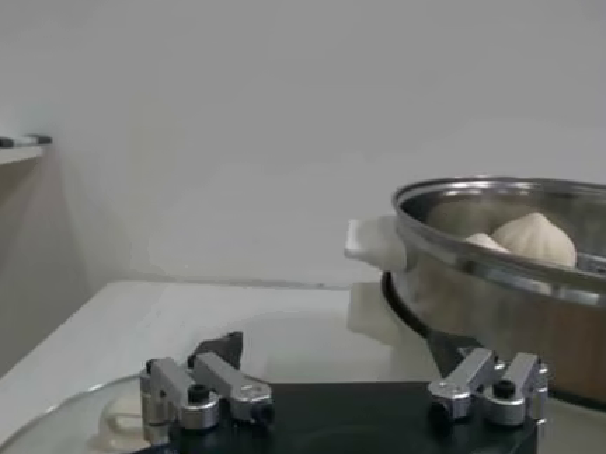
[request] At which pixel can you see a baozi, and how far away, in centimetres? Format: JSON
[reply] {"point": [533, 237], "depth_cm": 40}
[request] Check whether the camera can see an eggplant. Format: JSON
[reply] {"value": false}
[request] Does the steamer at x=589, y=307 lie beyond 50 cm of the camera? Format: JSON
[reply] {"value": false}
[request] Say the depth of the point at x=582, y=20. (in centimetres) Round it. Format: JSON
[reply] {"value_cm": 60}
